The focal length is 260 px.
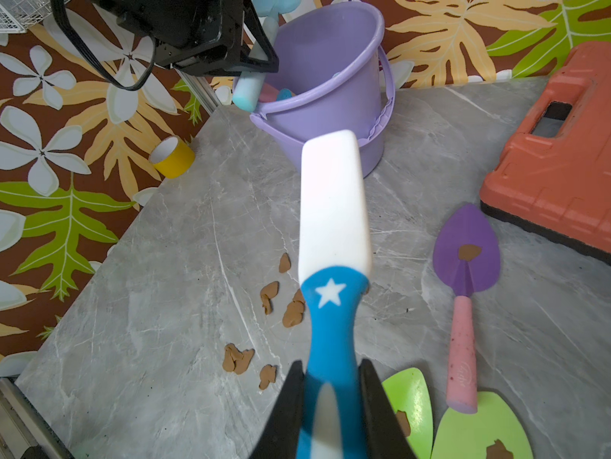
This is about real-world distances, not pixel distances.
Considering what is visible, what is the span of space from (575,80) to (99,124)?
2.760ft

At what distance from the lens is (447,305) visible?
0.282 m

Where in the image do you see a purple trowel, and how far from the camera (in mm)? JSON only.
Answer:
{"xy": [467, 245], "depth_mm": 298}

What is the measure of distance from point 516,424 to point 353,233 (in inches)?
9.73

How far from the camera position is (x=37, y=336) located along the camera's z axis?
568 millimetres

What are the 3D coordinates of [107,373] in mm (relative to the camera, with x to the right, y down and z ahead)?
(-310, 212, 436)

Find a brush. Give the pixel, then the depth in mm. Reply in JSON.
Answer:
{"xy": [333, 207], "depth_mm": 125}

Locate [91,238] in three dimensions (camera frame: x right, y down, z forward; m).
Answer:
(-0.471, 0.019, 0.617)

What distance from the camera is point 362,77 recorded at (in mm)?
291

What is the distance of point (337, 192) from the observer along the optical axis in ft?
0.423

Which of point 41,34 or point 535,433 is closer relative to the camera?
point 535,433

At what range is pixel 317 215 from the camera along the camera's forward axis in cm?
12.6

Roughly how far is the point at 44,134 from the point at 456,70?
78.6 cm

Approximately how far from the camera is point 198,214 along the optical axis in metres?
0.552

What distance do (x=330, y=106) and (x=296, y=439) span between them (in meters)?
0.293

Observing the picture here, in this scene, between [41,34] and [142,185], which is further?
[142,185]

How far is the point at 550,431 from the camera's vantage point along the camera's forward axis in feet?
0.669

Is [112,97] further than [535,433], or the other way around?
[112,97]

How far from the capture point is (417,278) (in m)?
0.310
